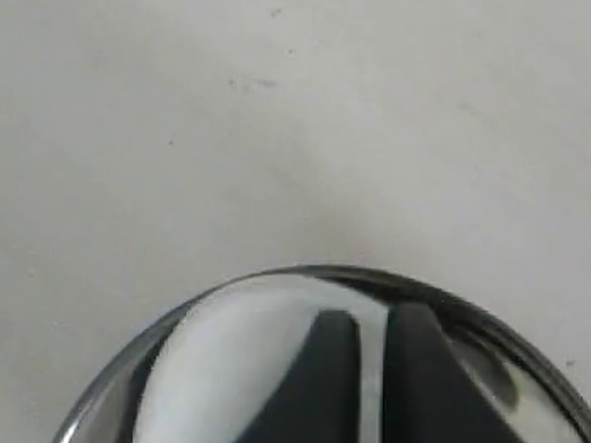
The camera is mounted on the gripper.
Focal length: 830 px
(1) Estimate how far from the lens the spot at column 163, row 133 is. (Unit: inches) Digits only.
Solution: 12.2
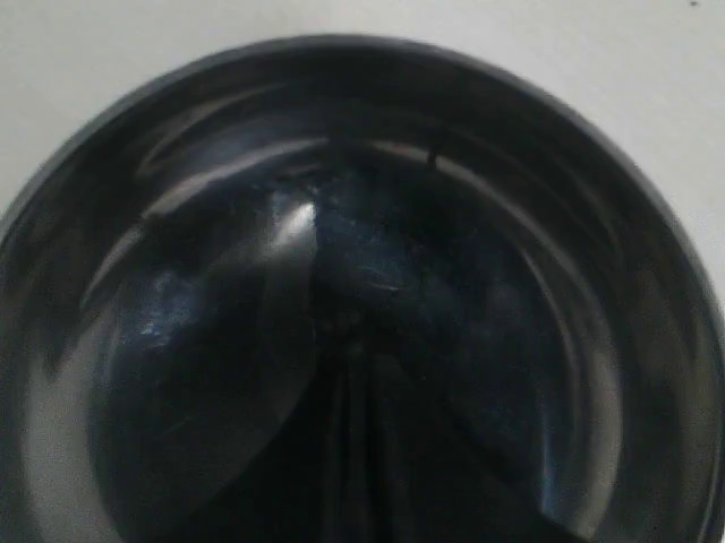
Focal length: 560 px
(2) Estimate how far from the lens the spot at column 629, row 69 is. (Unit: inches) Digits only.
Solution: 7.1
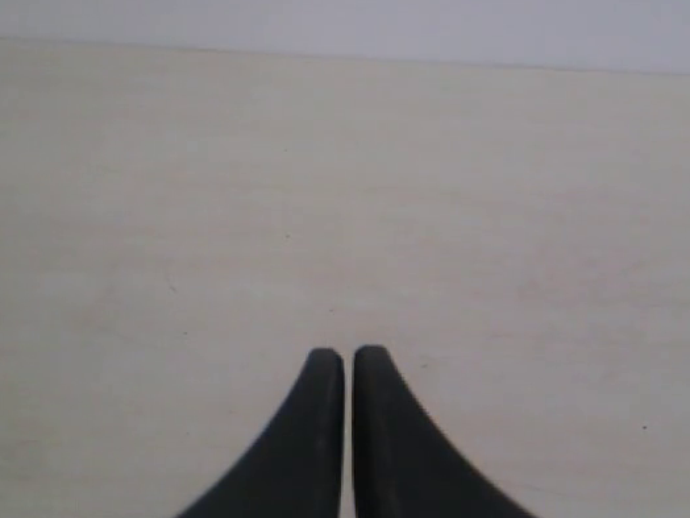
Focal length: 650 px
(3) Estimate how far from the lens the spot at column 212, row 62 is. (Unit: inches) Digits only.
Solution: 25.2
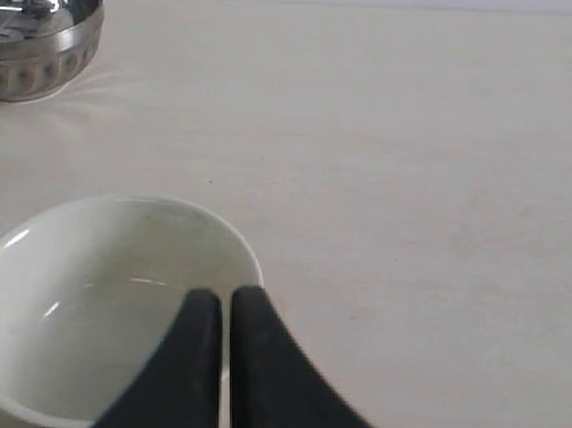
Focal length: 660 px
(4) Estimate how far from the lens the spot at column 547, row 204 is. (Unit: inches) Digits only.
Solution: 17.1
